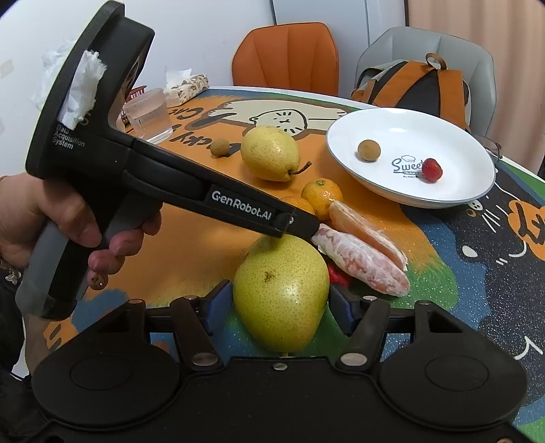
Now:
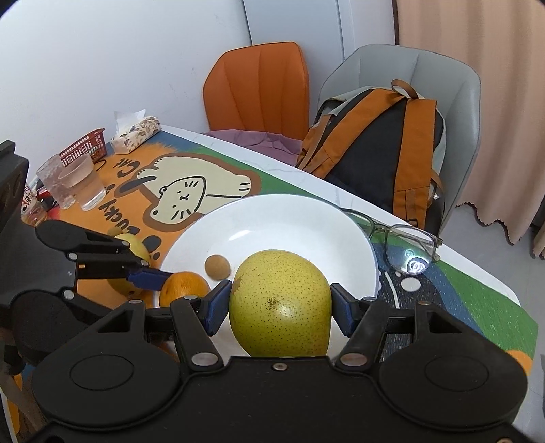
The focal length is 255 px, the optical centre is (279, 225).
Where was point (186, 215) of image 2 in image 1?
[298, 131]
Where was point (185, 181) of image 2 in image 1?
[276, 112]
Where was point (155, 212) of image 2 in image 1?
hidden
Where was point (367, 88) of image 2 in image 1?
[400, 61]
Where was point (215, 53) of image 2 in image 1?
[243, 29]
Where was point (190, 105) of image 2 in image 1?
[220, 75]
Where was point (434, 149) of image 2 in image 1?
[465, 107]
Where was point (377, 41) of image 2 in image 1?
[394, 26]
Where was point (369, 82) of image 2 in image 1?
[401, 56]
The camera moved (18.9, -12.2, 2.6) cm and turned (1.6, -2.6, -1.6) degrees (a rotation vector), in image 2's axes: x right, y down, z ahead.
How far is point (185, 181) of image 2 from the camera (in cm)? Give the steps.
Same point in image 1: (276, 112)
Lens distortion: too large to triangulate
Depth by eye ≈ 43.1 cm
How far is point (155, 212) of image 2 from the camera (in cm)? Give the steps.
Same point in image 1: hidden, so can't triangulate
Depth by eye ≈ 38.0 cm
